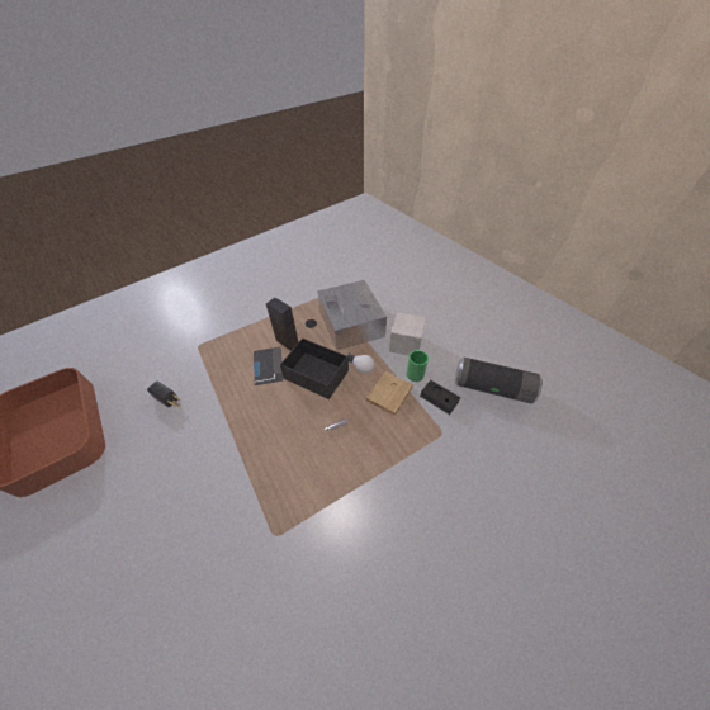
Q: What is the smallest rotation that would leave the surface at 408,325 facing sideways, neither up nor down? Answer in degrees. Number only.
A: 90
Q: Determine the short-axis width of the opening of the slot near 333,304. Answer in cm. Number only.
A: 2.7
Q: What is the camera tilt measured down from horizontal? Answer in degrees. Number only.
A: 50
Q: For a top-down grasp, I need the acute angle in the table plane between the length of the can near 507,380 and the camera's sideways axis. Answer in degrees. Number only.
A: 18
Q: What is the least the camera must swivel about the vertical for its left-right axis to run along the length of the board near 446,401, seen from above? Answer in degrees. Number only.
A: 39
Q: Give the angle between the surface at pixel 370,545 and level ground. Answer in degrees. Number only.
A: 0
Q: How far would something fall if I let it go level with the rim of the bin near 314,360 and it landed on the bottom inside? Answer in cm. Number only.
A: 4.2
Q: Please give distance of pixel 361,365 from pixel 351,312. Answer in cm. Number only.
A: 11.5
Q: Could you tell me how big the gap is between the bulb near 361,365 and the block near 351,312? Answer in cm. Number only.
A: 3.1
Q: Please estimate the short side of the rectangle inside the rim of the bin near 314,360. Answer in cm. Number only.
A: 7.0
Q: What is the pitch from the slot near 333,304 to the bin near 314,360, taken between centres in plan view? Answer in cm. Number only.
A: 13.4
